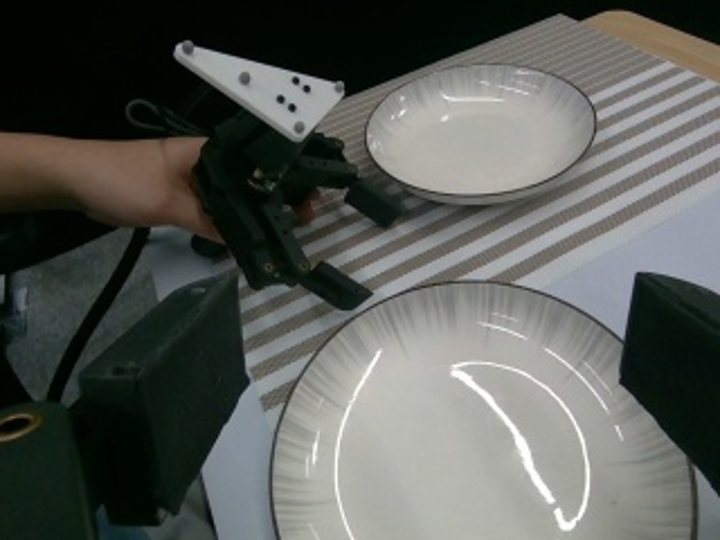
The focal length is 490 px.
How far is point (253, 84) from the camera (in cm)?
24.8
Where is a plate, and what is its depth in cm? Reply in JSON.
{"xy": [482, 129], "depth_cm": 42.6}
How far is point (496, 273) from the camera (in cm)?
32.5
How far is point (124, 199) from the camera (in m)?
0.301
